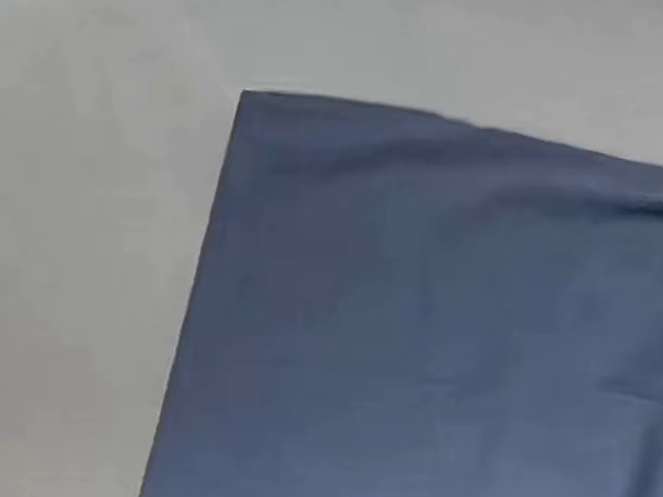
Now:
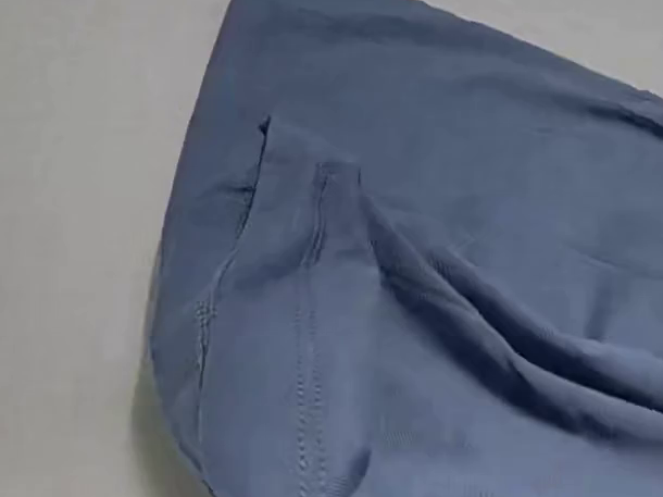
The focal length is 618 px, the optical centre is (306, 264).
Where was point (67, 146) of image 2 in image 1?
[60, 368]
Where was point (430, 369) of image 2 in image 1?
out of view
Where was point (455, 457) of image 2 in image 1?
out of view
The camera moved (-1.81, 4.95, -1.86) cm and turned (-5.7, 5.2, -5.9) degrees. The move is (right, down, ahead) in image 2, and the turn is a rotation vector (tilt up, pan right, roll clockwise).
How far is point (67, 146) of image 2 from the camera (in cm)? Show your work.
In image 1: (60, 368)
Lens distortion: too large to triangulate
Depth by eye ≈ 21.3 cm
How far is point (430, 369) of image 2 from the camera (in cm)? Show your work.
In image 1: out of view, so can't triangulate
Depth by eye ≈ 17.3 cm
